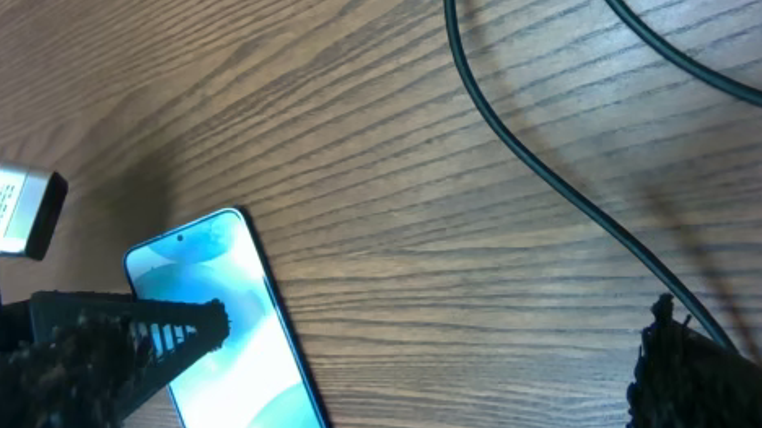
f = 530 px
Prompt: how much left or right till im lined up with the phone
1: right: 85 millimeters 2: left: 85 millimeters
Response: 2

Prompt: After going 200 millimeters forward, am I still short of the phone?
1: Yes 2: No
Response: 2

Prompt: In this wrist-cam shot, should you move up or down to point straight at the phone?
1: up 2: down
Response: 2

